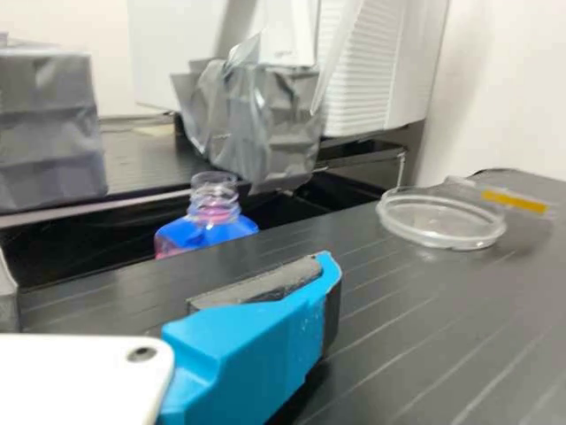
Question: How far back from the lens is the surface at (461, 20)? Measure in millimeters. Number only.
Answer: 632

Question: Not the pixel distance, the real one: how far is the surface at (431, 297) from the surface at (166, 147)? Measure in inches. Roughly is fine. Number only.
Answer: 17

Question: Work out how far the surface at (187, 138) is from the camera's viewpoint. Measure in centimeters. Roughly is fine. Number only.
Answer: 61

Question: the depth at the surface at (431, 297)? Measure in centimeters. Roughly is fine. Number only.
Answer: 22

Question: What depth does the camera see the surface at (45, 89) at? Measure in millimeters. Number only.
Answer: 281

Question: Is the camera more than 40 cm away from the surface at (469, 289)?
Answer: No

